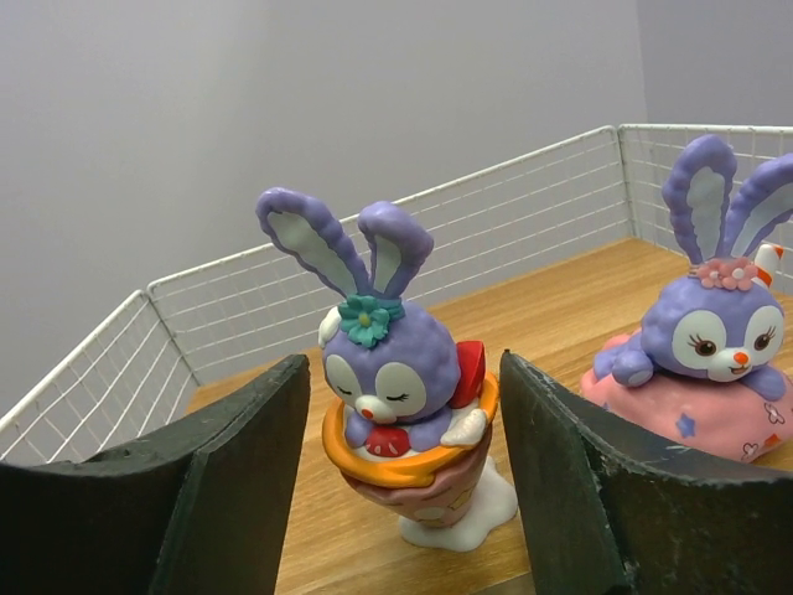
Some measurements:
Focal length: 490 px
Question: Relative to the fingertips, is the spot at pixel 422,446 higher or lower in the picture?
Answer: In the picture, the spot at pixel 422,446 appears lower than the fingertips.

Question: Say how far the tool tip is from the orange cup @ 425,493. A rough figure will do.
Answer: Looks like 4 cm.

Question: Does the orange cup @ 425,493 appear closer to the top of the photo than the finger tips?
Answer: No.

